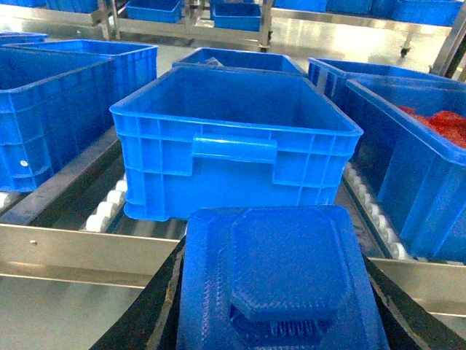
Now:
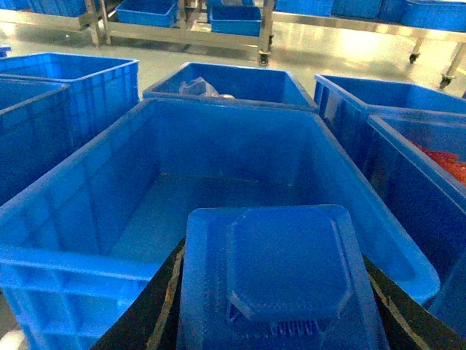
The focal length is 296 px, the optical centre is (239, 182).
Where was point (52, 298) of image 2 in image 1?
[152, 147]
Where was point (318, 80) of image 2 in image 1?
[310, 61]
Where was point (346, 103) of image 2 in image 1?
[331, 74]
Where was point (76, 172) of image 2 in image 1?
[147, 96]
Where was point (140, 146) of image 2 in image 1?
[174, 99]
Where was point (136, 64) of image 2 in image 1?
[156, 49]
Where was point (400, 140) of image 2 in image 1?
[365, 90]
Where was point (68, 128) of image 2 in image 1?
[112, 92]
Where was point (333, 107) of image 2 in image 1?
[323, 83]
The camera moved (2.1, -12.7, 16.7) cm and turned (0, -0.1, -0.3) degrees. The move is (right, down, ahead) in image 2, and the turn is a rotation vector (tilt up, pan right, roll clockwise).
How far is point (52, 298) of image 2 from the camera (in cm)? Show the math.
Same point in image 1: (152, 147)
Lens distortion: small
With the camera's turn undone = (152, 147) rotated by (0, 0.1, 0.3) degrees = (153, 147)
Disparity in y = 147 − 298 = -151 px
Pixels from centre = 147 − 182 = -35 px
Depth = (focal length × move down − pixels from centre × move ahead) ÷ disparity = (296 × (-12.7) − (-35) × 16.7) ÷ (-151) = (-3759.2 − (-584.5)) ÷ (-151) = -3174.7 ÷ (-151) = 21.0 cm
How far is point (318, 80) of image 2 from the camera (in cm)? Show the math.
Same point in image 1: (310, 61)
Lens distortion: small
With the camera's turn undone = (310, 61) rotated by (0, 0.1, 0.3) degrees = (311, 61)
Disparity in y = 61 − 80 = -19 px
Pixels from centre = 61 − 182 = -121 px
Depth = (focal length × move down − pixels from centre × move ahead) ÷ disparity = (296 × (-12.7) − (-121) × 16.7) ÷ (-19) = (-3759.2 − (-2020.7)) ÷ (-19) = -1738.5 ÷ (-19) = 91.5 cm
